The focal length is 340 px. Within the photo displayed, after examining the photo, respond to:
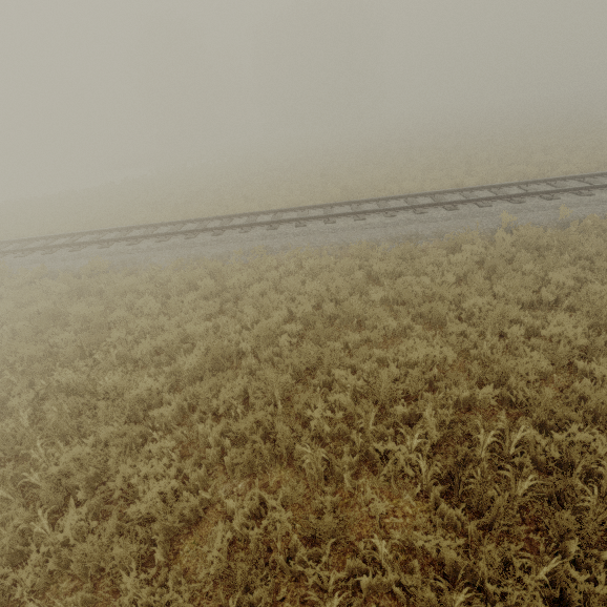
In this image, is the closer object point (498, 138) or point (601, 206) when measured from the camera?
point (601, 206)

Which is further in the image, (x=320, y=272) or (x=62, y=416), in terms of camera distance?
(x=320, y=272)

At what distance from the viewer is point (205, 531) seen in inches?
171

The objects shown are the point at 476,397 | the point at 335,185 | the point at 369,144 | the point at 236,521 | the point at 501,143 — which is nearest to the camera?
the point at 236,521

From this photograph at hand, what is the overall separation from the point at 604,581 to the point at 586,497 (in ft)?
2.40

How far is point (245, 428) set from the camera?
518 centimetres

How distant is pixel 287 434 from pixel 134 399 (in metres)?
2.91

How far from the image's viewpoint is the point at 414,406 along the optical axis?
523cm

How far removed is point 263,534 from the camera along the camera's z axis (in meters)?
4.19

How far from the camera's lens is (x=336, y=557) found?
3947 mm

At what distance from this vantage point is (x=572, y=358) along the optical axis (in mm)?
5767

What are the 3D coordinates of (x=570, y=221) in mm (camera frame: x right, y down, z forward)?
(8195, -2541, 10445)

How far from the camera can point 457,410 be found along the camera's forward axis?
520cm

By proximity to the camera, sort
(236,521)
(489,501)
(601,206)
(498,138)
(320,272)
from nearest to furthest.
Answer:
(489,501) → (236,521) → (320,272) → (601,206) → (498,138)

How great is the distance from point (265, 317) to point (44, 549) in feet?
17.3

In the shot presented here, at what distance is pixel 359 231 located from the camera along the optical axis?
38.1 feet

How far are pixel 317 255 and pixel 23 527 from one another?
8.69m

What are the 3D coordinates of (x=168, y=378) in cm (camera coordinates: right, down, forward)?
(-264, 146, 653)

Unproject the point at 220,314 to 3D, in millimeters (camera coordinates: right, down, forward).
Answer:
(-2255, 290, 9002)

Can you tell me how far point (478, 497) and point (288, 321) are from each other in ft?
17.2

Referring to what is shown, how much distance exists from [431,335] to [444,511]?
358 cm

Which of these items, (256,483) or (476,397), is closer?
(256,483)
